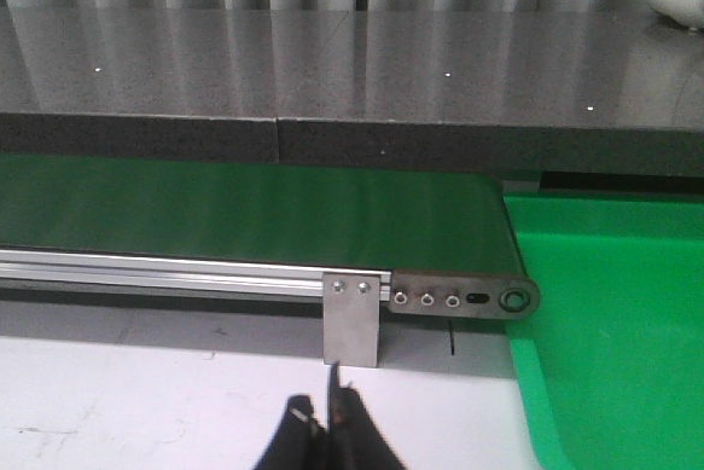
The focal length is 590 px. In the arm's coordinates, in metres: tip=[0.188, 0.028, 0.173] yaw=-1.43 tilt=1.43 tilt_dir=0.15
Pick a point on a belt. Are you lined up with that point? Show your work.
Belt: at (234, 210)
Spot straight below the gripper: below the picture
Error right in the picture ≈ -0.060 m
Error up in the picture ≈ 0.286 m
Picture right, in the arm's axes = (cos(yaw), sin(yaw)) = (cos(-1.43), sin(-1.43)) = (0.140, -0.990)
Picture up, in the arm's axes = (-sin(yaw), cos(yaw)) = (0.990, 0.140)
Move = error right × picture right + error up × picture up = -0.060 × (0.140, -0.990) + 0.286 × (0.990, 0.140) = (0.275, 0.099) m
New position = tip + move = (0.188, 0.028) + (0.275, 0.099) = (0.463, 0.127) m
Length of the move = √(0.275² + 0.099²) = 0.292 m
Lined up (within 0.02 m)? 0.292 ≥ 0.02, so no
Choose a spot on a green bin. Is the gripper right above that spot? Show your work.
Green bin: at (608, 363)
Spot straight below the gripper: below the picture
Error right in the picture ≈ 0.173 m
Error up in the picture ≈ 0.217 m
Picture right, in the arm's axes = (cos(yaw), sin(yaw)) = (cos(-1.43), sin(-1.43)) = (0.140, -0.990)
Picture up, in the arm's axes = (-sin(yaw), cos(yaw)) = (0.990, 0.140)
Move = error right × picture right + error up × picture up = 0.173 × (0.140, -0.990) + 0.217 × (0.990, 0.140) = (0.239, -0.141) m
New position = tip + move = (0.188, 0.028) + (0.239, -0.141) = (0.427, -0.113) m
Length of the move = √(0.239² + (-0.141)²) = 0.277 m
Lined up (within 0.02 m)? 0.277 ≥ 0.02, so no
